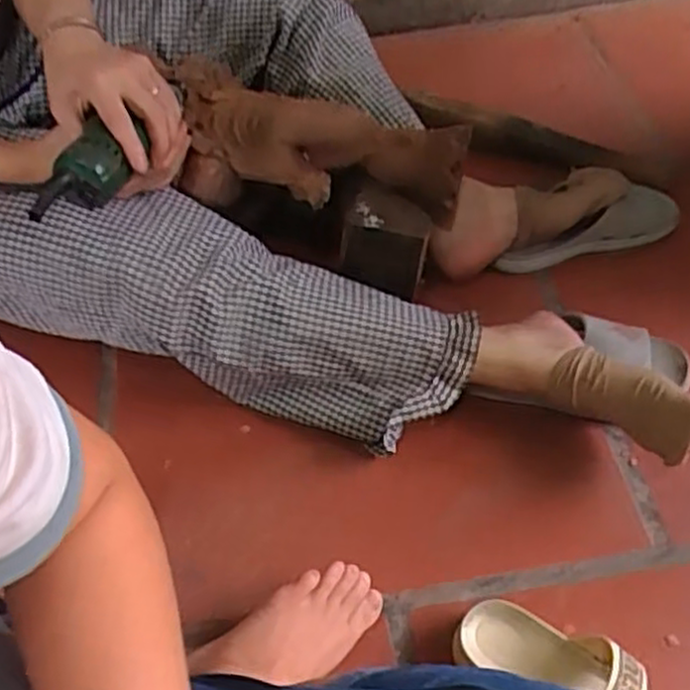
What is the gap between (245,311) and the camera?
0.703m

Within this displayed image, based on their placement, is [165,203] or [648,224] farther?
[648,224]

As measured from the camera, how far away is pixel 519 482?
29.00 inches

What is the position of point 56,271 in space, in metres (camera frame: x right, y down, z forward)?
(-0.263, -0.067, 0.680)

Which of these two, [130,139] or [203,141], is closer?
[130,139]

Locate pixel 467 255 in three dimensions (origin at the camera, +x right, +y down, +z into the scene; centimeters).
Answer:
(14.4, -10.5, 87.6)

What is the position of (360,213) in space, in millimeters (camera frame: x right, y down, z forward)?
(16, -134, 765)

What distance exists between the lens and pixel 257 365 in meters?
0.715

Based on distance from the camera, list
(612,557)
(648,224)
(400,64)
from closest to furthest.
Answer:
(612,557) < (648,224) < (400,64)

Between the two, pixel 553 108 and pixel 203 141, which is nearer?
pixel 203 141

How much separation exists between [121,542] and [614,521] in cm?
51.1

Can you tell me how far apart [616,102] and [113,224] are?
0.943m

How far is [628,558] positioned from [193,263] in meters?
0.485

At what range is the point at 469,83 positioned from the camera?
127.7cm

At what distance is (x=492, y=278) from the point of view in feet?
2.922

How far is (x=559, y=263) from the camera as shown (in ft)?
2.912

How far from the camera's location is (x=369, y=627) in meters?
0.633

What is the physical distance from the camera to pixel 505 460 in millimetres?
747

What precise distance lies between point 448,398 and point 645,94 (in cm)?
82.0

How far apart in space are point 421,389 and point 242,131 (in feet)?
1.034

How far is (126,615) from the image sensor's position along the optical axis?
1.081 ft

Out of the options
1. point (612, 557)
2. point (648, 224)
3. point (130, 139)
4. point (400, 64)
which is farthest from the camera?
point (400, 64)

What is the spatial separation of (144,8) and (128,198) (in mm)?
300
